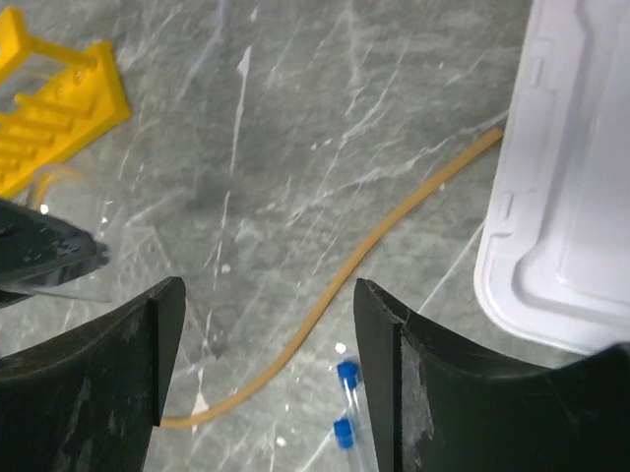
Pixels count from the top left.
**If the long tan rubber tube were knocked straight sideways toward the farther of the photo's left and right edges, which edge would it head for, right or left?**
right

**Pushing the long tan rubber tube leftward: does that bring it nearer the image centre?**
no

